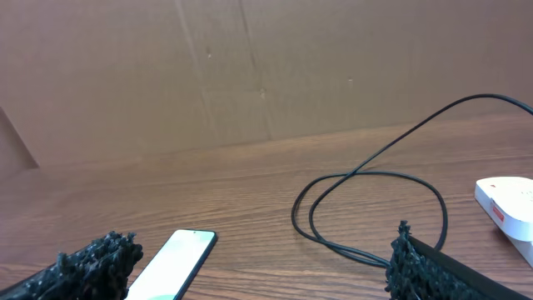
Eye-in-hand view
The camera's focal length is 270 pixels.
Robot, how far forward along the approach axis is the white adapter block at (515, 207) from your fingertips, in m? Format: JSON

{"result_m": 0.137}

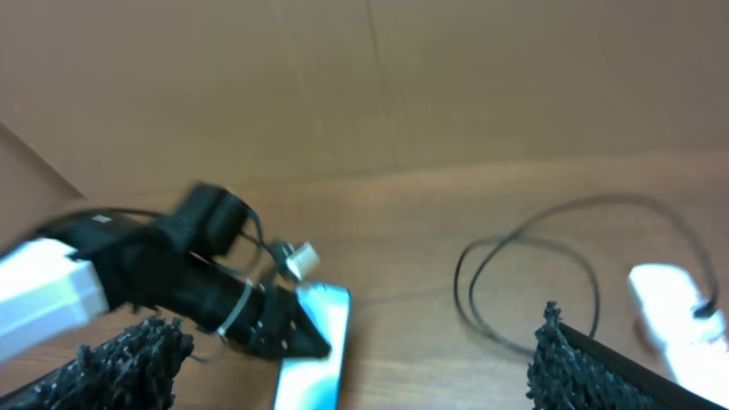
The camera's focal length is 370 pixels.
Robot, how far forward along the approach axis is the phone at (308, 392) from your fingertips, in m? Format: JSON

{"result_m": 0.206}

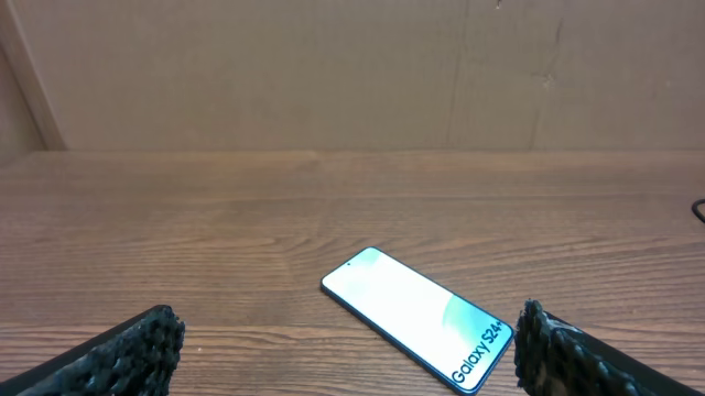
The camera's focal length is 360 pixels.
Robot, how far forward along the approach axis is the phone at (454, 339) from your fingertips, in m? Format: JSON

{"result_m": 0.131}

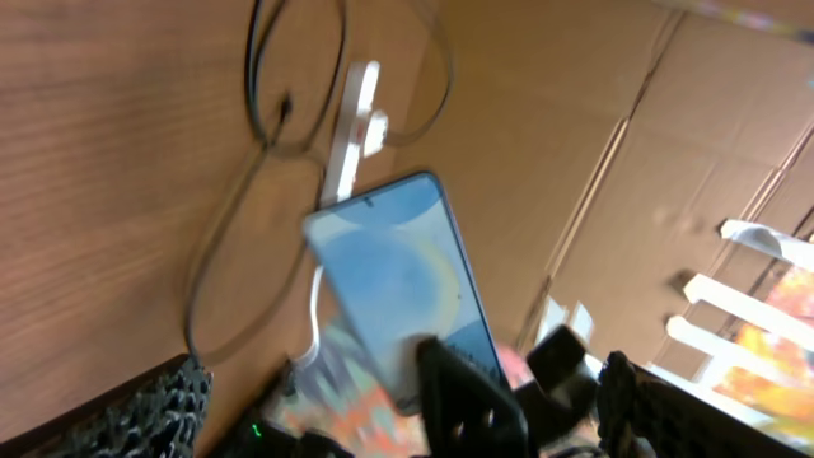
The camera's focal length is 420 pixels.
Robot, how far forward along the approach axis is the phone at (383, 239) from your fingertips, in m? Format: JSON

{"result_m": 0.135}

